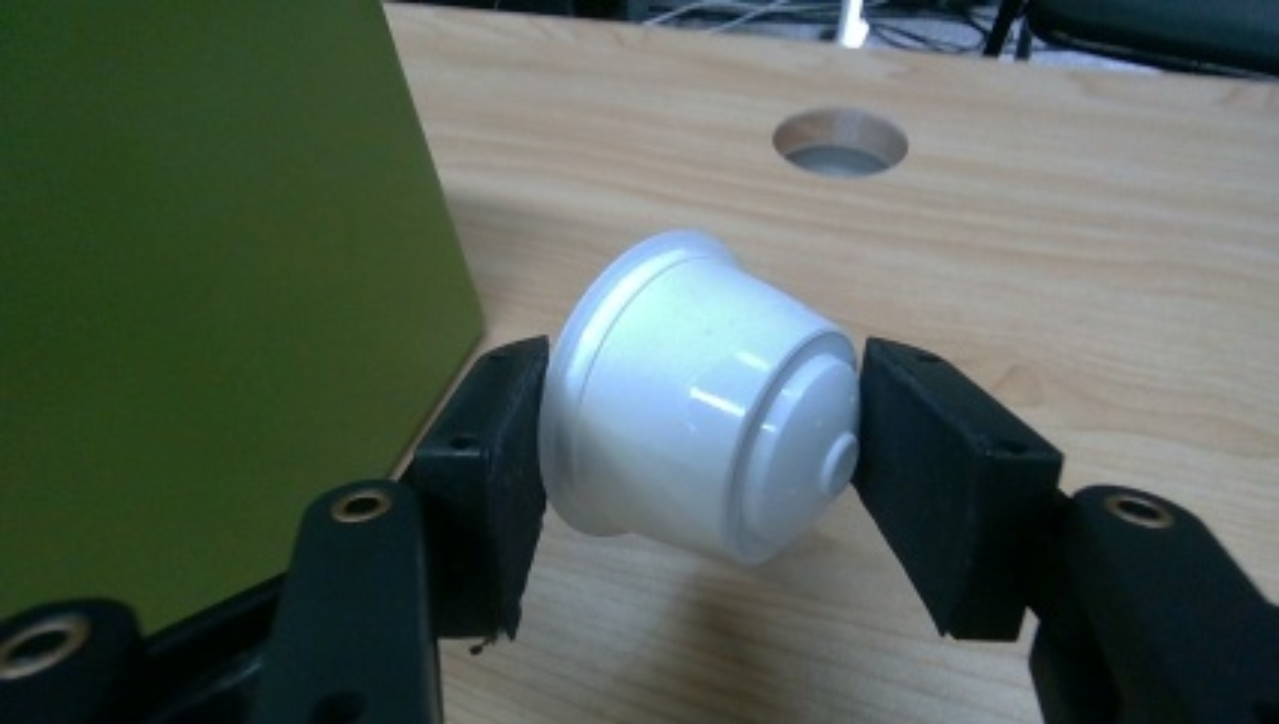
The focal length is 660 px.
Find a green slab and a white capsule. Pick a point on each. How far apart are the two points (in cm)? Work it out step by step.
Green slab: at (197, 288), depth ~ 10.1 cm
White capsule: at (701, 399), depth ~ 8.2 cm
Gap across the image ~ 7.8 cm
Depth gap = 10.1 - 8.2 = 1.9 cm
Distance = sqrt(gap across the image**2 + depth gap**2) = sqrt(7.8**2 + 1.9**2) = 8.0 cm
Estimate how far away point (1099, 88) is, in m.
0.27
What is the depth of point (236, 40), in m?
0.10
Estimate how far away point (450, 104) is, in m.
0.29
